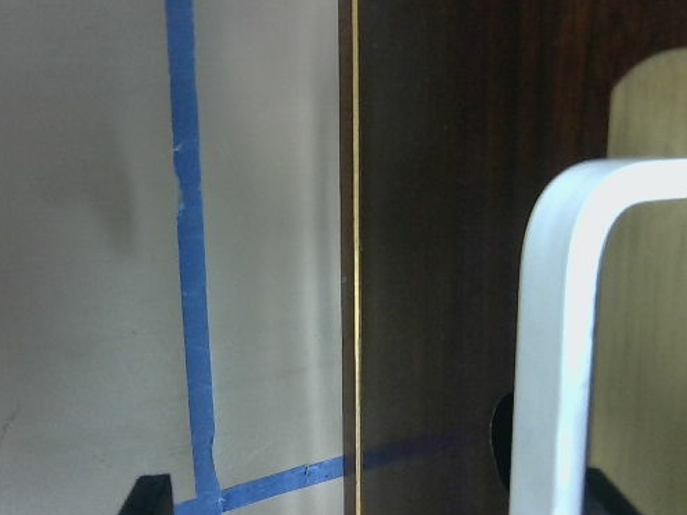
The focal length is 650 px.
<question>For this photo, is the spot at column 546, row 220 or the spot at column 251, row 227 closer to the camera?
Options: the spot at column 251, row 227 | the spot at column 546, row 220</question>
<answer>the spot at column 546, row 220</answer>
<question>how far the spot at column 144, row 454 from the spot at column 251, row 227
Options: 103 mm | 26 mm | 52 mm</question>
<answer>103 mm</answer>
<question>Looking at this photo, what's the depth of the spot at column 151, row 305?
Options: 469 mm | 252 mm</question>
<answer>252 mm</answer>
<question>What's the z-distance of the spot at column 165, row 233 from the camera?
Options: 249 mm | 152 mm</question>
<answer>249 mm</answer>
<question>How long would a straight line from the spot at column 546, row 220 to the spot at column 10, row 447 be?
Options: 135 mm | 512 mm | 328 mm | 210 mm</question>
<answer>210 mm</answer>
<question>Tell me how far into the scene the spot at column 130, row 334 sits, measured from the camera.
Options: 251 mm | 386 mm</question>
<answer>251 mm</answer>
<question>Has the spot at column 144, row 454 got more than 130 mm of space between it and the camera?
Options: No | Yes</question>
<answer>Yes</answer>
